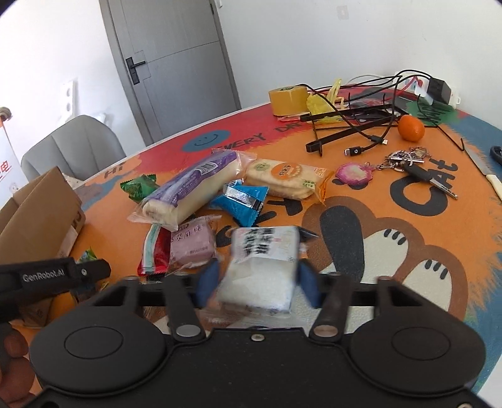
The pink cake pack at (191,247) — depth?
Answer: approx. 17.3 centimeters
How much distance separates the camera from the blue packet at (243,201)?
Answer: approx. 21.1 centimeters
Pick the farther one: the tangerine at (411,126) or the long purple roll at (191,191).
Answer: the tangerine
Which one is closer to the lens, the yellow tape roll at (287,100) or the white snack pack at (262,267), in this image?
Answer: the white snack pack
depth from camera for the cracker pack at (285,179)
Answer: approx. 22.0 centimeters
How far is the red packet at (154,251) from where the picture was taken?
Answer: approx. 19.0 centimeters
